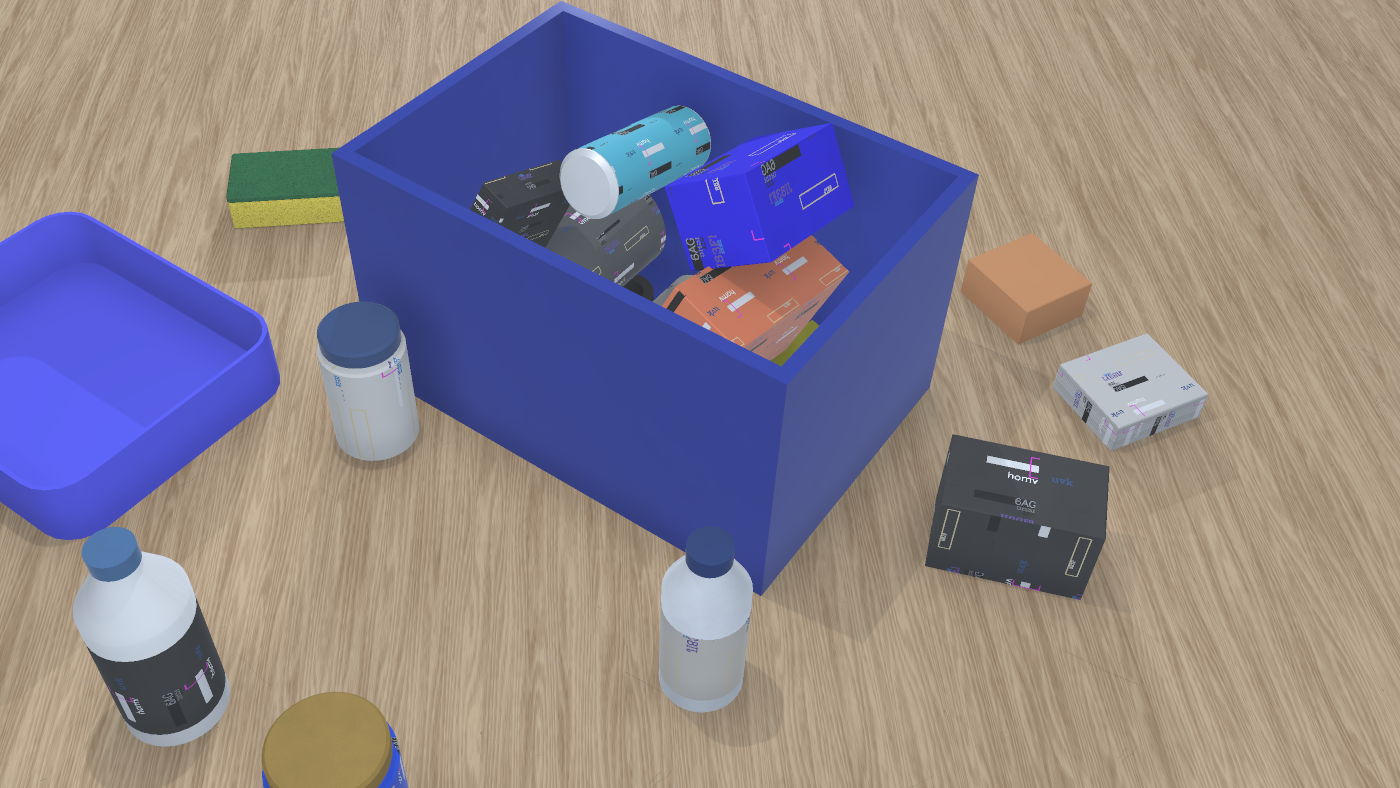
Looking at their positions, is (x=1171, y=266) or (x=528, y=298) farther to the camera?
(x=1171, y=266)

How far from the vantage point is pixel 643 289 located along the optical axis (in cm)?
118.1

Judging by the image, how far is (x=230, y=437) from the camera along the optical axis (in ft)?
3.531

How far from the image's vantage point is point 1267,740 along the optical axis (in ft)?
3.042

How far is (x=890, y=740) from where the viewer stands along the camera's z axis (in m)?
0.916

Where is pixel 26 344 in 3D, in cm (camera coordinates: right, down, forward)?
(-55.4, -4.1, 113.3)

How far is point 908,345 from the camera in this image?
40.50 inches

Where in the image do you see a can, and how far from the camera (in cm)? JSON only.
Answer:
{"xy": [634, 161], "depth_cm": 100.5}

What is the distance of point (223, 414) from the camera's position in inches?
41.96

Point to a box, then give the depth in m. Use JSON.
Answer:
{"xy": [1025, 288], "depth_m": 1.175}

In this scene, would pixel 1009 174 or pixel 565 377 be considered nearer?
pixel 565 377

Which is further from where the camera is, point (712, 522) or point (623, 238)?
point (623, 238)

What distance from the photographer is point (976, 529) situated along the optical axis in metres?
0.973

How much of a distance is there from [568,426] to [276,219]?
415mm

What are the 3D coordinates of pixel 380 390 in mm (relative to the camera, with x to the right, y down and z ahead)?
(-234, -3, 1007)

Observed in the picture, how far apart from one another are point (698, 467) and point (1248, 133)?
0.802m

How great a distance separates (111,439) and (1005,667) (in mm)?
695

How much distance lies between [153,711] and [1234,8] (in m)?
1.361

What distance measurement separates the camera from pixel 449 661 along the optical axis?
3.099 feet
